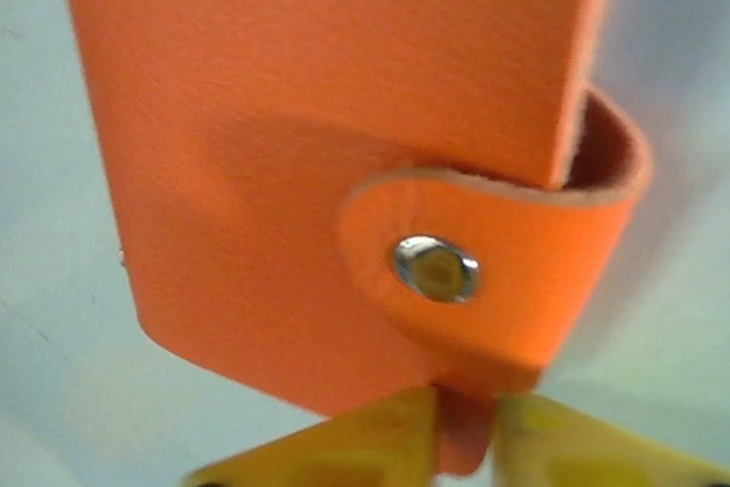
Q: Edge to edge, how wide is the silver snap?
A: The silver snap measures 1.0 centimeters across.
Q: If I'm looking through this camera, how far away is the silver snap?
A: The camera is separated from the silver snap by 7.0 centimeters.
